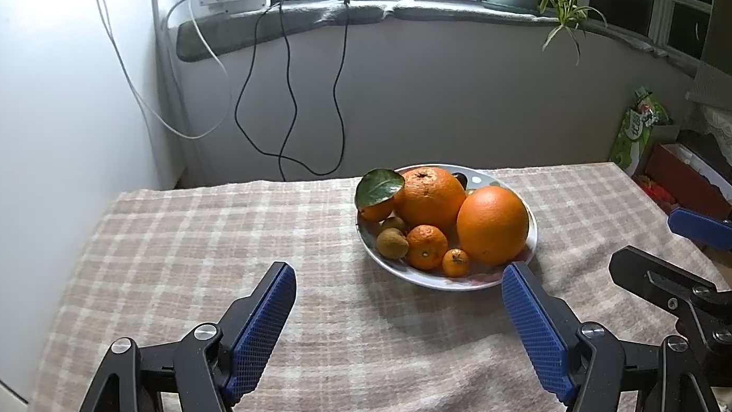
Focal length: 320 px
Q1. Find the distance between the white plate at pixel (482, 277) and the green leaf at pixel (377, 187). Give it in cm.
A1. About 12.2 centimeters.

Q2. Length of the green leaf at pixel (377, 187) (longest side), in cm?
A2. About 4.7 centimeters.

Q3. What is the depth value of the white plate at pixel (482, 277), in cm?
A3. About 26.4 centimeters.

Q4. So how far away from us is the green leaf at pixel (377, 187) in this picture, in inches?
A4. About 11.3 inches.

